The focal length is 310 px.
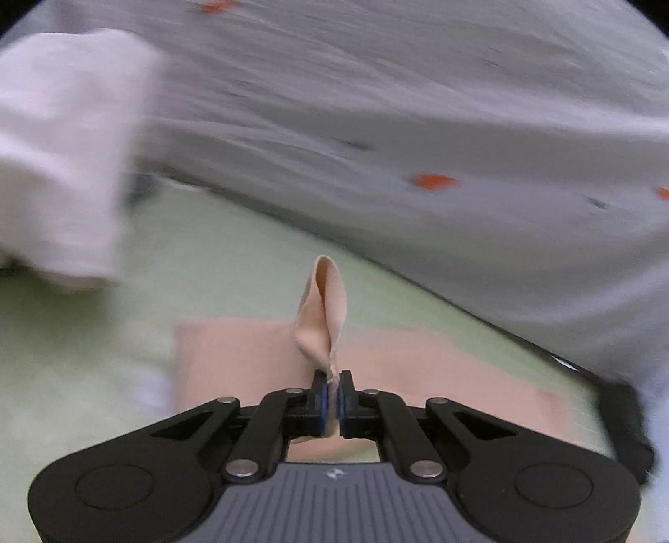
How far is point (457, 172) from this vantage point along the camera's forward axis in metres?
0.403

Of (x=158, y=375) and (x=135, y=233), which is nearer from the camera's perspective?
(x=158, y=375)

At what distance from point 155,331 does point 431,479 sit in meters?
0.273

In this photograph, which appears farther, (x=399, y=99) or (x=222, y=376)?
(x=399, y=99)

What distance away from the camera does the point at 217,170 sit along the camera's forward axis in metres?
0.438

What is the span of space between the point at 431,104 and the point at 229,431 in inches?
17.88

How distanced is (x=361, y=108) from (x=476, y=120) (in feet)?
0.538

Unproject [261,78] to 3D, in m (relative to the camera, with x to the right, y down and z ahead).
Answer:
(-0.109, -0.340, 0.364)

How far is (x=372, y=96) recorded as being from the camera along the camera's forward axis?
1.199 ft

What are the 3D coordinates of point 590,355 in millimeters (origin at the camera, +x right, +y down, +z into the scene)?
(568, 103, 527)

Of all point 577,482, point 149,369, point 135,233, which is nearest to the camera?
point 577,482

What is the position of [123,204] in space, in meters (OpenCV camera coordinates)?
(-0.289, -0.142, 0.342)

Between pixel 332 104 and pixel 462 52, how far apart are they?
0.212m

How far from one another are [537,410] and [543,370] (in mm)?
154

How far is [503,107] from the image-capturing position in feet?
1.105

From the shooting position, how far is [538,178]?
14.91 inches

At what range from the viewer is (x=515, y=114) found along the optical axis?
33.6 centimetres

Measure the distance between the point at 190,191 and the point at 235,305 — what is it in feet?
0.850

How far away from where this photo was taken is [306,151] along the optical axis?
417mm

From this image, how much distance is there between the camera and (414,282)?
0.531 meters

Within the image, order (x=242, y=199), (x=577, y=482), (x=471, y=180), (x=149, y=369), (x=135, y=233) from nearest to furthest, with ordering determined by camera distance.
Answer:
(x=577, y=482) → (x=149, y=369) → (x=135, y=233) → (x=471, y=180) → (x=242, y=199)

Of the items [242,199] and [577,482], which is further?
[242,199]

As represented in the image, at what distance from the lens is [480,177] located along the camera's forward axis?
1.314 ft
